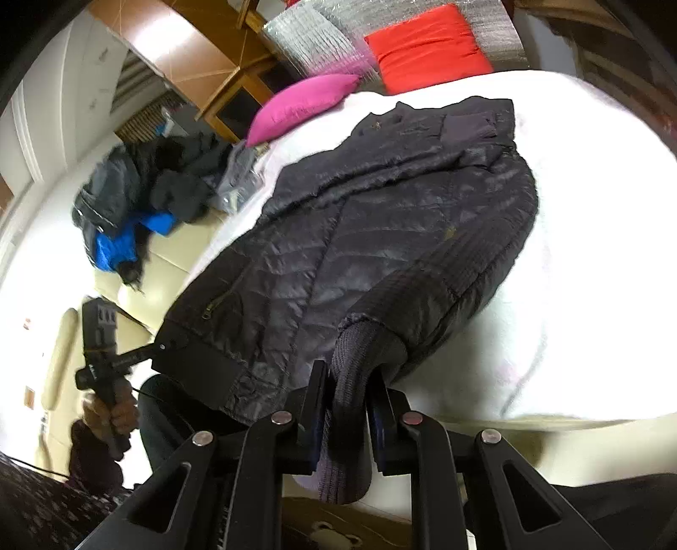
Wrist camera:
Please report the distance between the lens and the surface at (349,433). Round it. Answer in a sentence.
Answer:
Relative to the camera, the surface at (349,433) sits at a depth of 4 inches.
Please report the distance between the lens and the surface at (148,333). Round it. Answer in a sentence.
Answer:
Relative to the camera, the surface at (148,333) sits at a depth of 34 inches.
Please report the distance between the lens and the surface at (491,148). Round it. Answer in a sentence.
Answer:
Relative to the camera, the surface at (491,148) sits at a depth of 9 inches.
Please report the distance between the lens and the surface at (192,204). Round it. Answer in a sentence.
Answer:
Relative to the camera, the surface at (192,204) sits at a depth of 29 inches.
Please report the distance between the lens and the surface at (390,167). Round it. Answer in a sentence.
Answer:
Relative to the camera, the surface at (390,167) sits at a depth of 13 inches.
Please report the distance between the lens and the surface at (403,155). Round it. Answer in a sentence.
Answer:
Relative to the camera, the surface at (403,155) sits at a depth of 12 inches.
